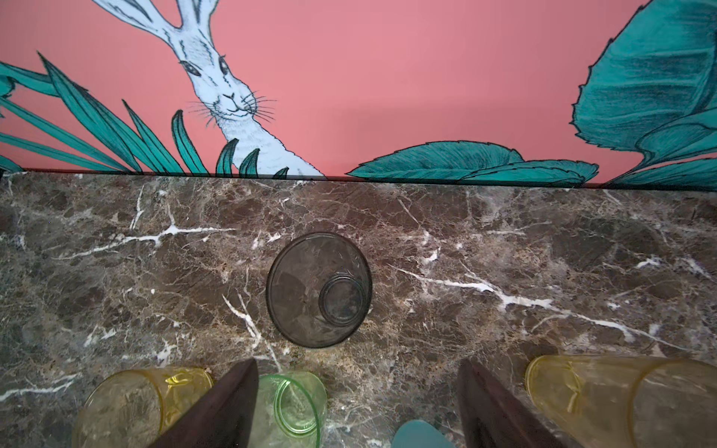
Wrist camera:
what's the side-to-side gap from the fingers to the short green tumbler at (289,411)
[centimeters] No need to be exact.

7 cm left

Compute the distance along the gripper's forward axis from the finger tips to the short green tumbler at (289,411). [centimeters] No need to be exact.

11 cm

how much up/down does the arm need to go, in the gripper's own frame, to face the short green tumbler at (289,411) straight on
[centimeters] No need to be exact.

22 cm down

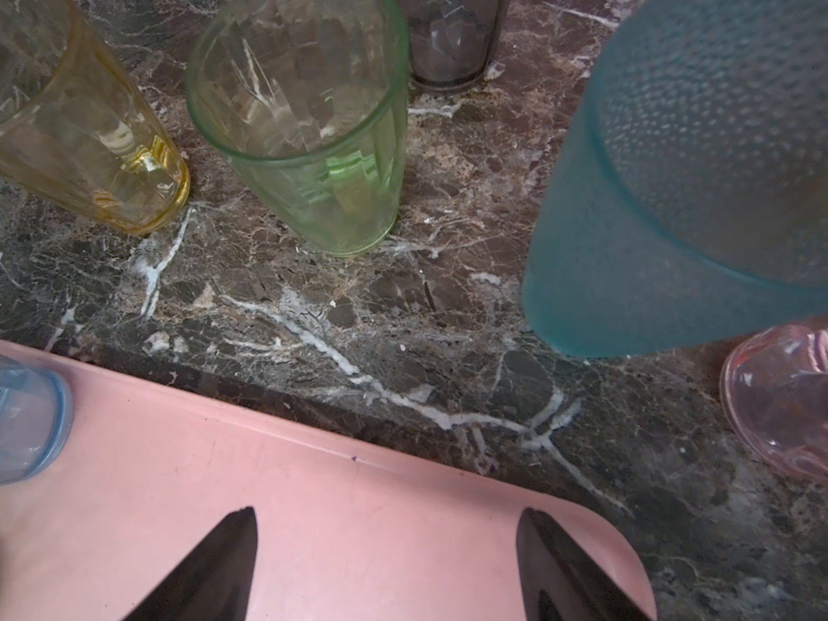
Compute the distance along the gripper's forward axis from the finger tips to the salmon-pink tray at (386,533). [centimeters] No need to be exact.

5 cm

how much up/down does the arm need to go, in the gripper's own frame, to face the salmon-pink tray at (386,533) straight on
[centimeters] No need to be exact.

7 cm down

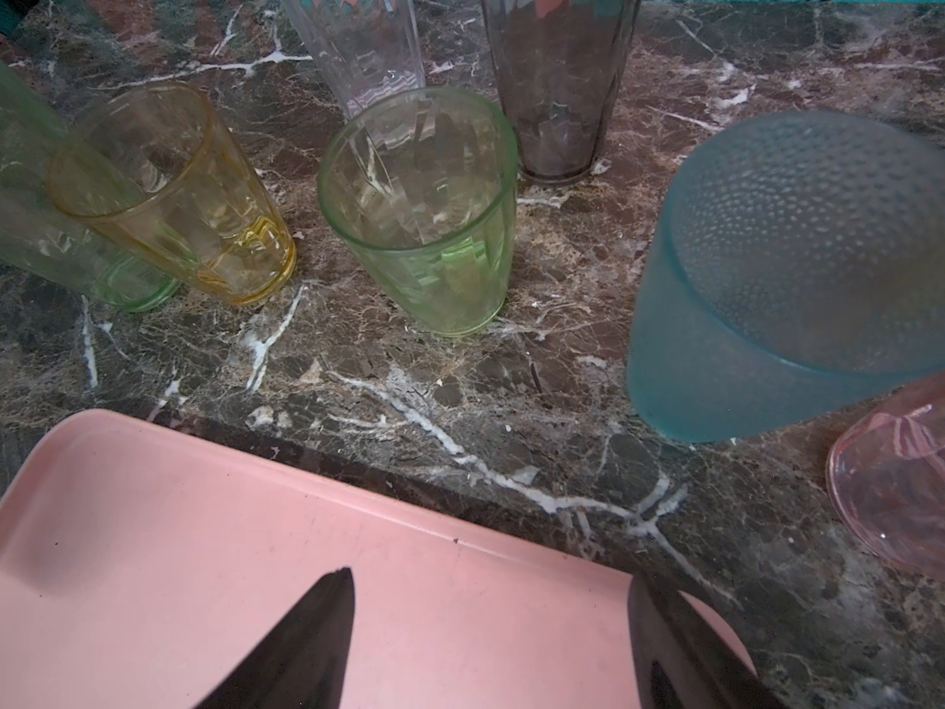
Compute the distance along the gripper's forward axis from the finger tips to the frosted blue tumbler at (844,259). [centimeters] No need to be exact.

7 cm

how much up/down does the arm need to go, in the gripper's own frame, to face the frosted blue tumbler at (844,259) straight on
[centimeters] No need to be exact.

6 cm up

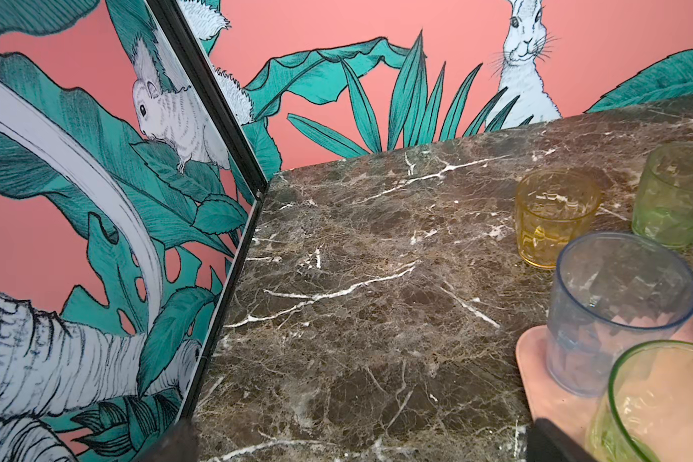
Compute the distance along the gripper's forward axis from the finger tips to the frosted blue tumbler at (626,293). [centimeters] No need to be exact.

16 cm

